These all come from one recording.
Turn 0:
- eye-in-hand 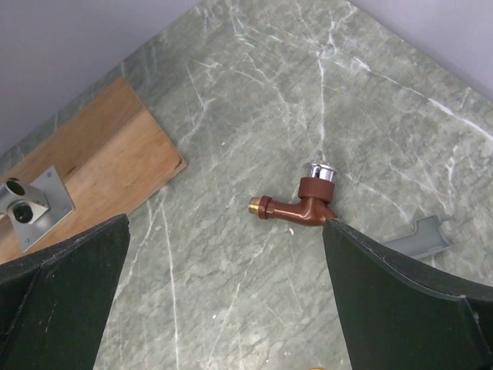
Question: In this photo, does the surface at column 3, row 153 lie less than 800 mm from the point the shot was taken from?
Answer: Yes.

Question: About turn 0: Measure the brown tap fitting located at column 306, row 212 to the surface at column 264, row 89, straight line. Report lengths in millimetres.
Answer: 197 mm.

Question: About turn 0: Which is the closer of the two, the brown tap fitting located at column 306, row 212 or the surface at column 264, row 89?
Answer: The brown tap fitting located at column 306, row 212.

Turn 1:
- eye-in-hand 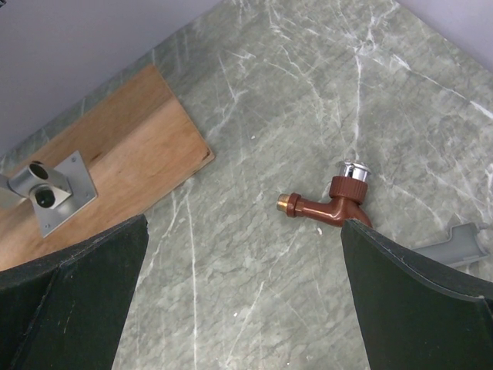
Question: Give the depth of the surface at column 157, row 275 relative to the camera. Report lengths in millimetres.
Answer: 414 mm.

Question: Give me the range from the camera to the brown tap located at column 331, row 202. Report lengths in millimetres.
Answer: 354 mm.

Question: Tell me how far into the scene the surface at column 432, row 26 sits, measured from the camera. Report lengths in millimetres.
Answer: 423 mm.

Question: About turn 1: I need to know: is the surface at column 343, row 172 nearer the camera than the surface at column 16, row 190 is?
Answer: Yes.

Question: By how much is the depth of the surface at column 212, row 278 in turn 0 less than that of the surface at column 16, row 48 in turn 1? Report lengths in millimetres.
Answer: 102 mm.

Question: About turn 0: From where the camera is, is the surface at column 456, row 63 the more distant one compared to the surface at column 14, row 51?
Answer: No.

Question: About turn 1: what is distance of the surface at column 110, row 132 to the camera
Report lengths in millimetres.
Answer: 517 mm.

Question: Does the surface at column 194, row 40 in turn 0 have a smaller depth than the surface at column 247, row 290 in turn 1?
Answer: No.

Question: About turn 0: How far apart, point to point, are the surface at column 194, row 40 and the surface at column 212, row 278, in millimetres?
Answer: 382 mm.

